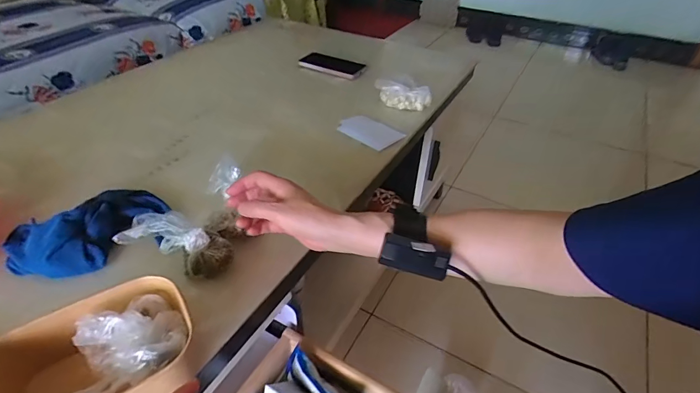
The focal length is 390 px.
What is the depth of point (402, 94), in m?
0.858
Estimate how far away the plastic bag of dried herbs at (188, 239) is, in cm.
49.4
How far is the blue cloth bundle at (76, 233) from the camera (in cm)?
50.7
